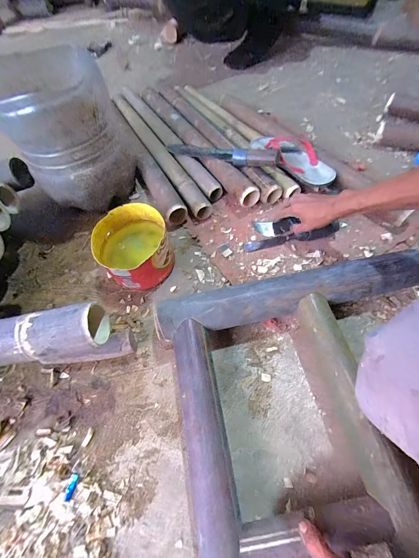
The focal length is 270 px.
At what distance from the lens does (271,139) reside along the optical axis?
2.158 ft

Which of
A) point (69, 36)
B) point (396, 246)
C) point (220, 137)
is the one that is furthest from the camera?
point (69, 36)

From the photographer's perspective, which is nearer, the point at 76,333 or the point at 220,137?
the point at 76,333

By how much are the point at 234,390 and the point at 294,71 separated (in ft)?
3.33

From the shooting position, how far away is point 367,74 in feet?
2.75

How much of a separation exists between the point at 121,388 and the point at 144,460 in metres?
0.12

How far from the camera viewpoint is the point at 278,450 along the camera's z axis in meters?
0.42

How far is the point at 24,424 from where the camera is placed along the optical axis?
0.45 m

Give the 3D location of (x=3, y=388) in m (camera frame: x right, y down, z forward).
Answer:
(-0.369, 0.196, 0.485)

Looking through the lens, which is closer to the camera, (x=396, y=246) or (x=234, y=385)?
(x=234, y=385)

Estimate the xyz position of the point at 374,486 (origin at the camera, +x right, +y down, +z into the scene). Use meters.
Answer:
(0.208, 0.261, 0.341)

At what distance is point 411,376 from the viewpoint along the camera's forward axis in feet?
0.51

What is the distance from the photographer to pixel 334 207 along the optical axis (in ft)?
1.58

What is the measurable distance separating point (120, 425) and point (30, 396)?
0.569 feet

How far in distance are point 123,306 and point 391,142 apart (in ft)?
2.50

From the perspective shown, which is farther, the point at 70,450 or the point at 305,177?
the point at 305,177

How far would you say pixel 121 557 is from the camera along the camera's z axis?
361mm

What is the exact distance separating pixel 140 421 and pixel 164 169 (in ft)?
1.89

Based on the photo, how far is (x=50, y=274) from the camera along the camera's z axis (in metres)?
0.61

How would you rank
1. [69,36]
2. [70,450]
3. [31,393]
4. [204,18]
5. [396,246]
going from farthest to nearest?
[69,36] → [204,18] → [396,246] → [31,393] → [70,450]

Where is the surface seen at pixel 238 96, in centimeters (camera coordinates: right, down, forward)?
(9.1, -56.7, 84.1)

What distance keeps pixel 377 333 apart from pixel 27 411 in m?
0.54

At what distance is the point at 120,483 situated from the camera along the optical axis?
15.87 inches
